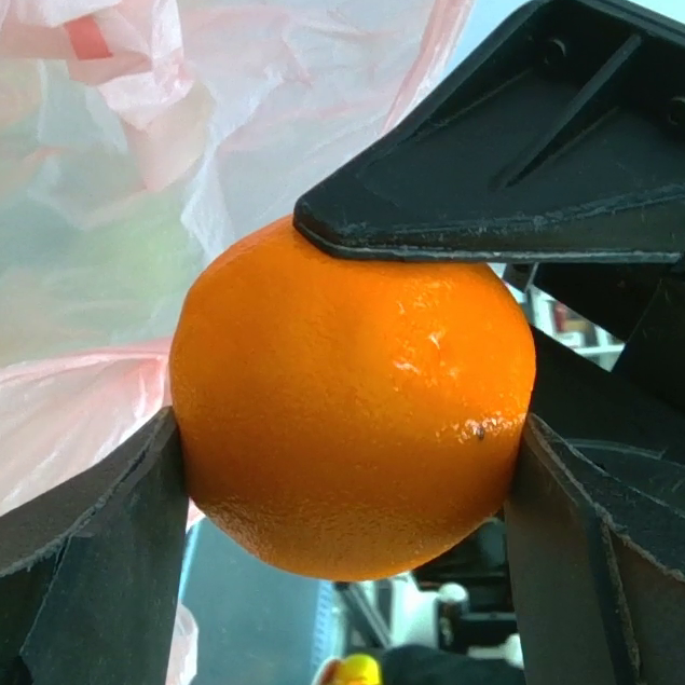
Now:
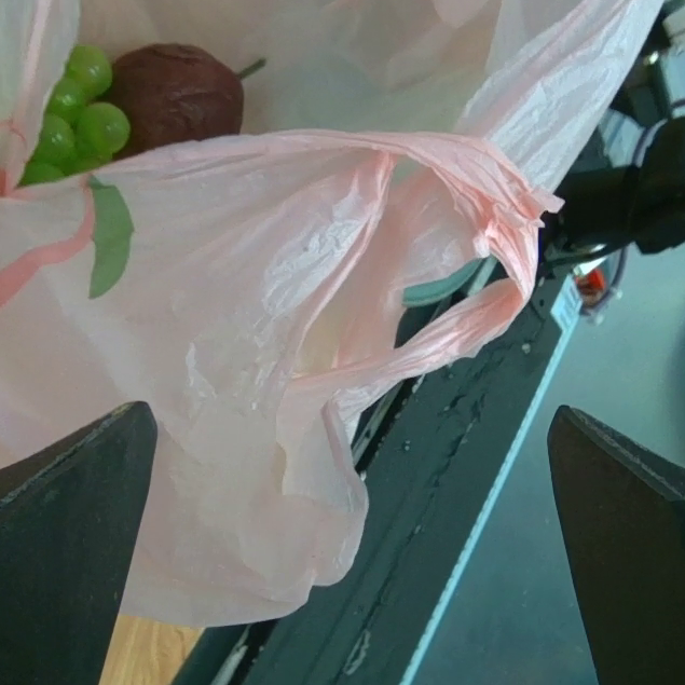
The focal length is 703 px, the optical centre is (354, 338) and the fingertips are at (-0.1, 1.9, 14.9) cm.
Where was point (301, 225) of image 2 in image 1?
[109, 427]
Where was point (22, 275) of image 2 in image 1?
out of view
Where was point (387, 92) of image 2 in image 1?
[87, 233]
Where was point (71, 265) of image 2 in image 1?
out of view
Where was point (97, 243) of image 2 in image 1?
out of view
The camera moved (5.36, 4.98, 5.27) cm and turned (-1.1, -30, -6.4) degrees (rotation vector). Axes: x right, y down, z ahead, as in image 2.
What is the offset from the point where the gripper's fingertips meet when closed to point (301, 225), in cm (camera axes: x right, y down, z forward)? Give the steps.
Same point in image 1: (109, 427)
Lens distortion: small
With the camera's turn undone = (109, 427) rotated by (1.1, 30, 6.4) degrees = (480, 403)
Disparity in x = 480 - 301 = 179 px
Pixels from centre = 480 - 354 = 126 px
Depth = (focal length · move right - pixels from centre · move ahead) / disparity = (703 · 5.36 - 126 · 5.27) / 179 = (3768.08 - 664.02) / 179 = 3104.06 / 179 = 17.3 cm
Right of the camera = (x - centre x) · depth / focal length = (301 - 354) · 17.3 / 703 = -1.3 cm
Down from the camera = (y - centre y) · depth / focal length = (225 - 338) · 17.3 / 703 = -2.8 cm
Offset = (right, down, depth) - fingertips = (-1.3, -2.8, 17.3) - (-0.1, 1.9, 14.9) = (-1.2, -4.7, 2.4) cm
Is that point where the fingertips would close? no
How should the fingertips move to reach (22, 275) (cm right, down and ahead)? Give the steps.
Same point in image 1: out of view, so can't triangulate
Depth ≈ 17.9 cm
Right of the camera = (x - centre x) · depth / focal length = (22 - 354) · 17.9 / 703 = -8.5 cm
Down from the camera = (y - centre y) · depth / focal length = (275 - 338) · 17.9 / 703 = -1.6 cm
Offset = (right, down, depth) - fingertips = (-8.5, -1.6, 17.9) - (-0.1, 1.9, 14.9) = (-8.4, -3.5, 3.0) cm
Is that point where the fingertips would close? no
